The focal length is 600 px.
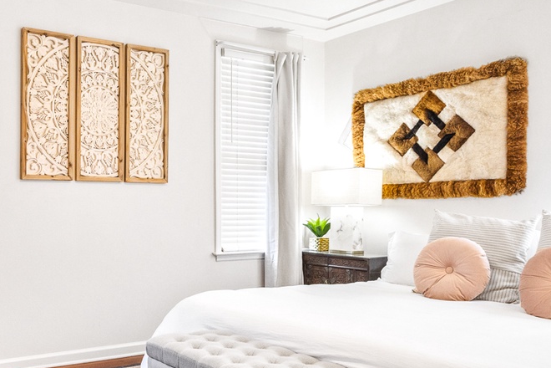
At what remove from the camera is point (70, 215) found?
13.3ft

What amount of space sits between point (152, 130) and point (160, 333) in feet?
5.85

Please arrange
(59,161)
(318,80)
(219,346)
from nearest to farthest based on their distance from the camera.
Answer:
1. (219,346)
2. (59,161)
3. (318,80)

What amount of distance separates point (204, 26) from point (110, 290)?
2.24 meters

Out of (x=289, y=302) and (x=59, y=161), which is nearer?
(x=289, y=302)

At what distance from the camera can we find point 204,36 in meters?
4.93

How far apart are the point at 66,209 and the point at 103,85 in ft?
3.09

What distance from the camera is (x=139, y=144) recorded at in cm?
445

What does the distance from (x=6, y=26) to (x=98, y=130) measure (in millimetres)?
949

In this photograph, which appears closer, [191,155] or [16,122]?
[16,122]

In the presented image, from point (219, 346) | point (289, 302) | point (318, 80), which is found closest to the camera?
point (219, 346)

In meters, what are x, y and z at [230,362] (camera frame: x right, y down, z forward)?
(-0.20, 0.74, 2.51)

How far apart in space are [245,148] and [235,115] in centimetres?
29

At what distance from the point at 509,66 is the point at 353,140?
1.36m

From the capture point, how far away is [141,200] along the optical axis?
14.6ft

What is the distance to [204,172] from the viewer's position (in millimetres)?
4882

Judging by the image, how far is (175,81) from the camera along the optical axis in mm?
4723

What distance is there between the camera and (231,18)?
197 inches

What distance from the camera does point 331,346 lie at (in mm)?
2603

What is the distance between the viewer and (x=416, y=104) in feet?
16.7

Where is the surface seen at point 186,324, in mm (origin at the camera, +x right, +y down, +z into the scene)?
(-496, 770, 3249)

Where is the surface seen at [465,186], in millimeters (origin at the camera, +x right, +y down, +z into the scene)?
(1266, 28, 4771)

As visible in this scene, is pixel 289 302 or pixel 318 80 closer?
pixel 289 302
